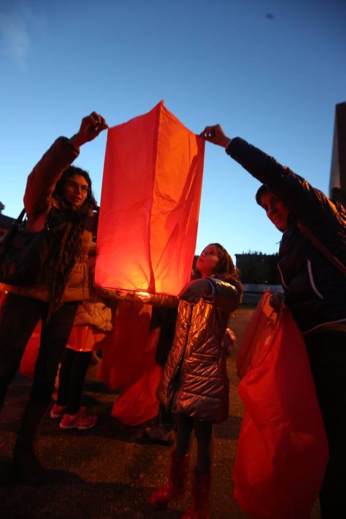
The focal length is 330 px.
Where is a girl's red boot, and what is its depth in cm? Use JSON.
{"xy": [172, 482], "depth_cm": 136.8}
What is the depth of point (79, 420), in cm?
192.3
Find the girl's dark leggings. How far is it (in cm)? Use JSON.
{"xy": [72, 379], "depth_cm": 186.4}
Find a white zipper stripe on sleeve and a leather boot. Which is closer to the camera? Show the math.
White zipper stripe on sleeve: at (312, 281), depth: about 109.0 cm
Leather boot: at (26, 446), depth: about 143.3 cm
Compare the depths: 109.0 < 143.3
Closer to the camera: white zipper stripe on sleeve
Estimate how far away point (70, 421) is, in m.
1.881
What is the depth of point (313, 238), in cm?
111.4
